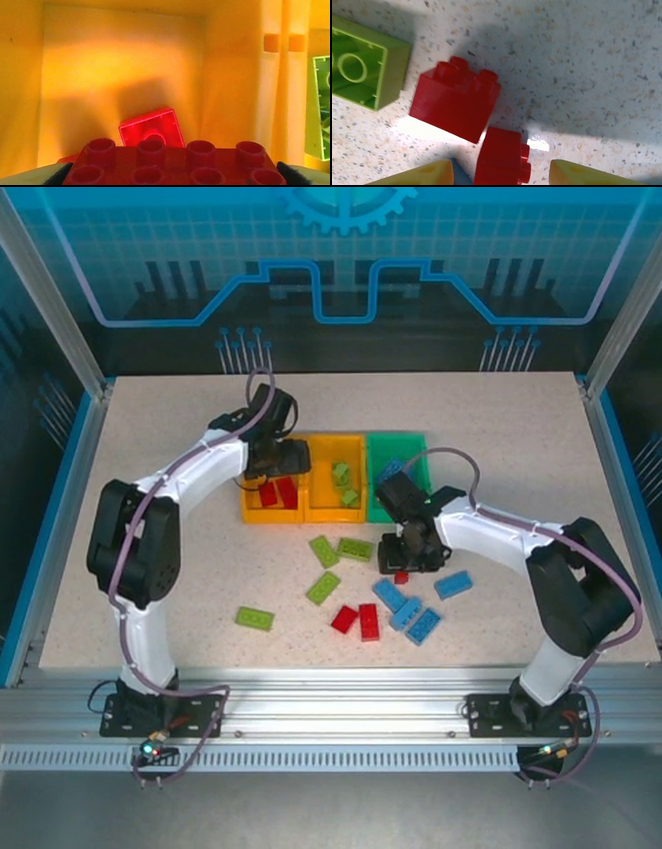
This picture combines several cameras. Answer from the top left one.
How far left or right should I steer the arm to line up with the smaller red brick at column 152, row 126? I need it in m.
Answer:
Looks like 0.014 metres to the left.
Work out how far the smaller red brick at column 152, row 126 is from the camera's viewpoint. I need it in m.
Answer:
0.160 metres from the camera.
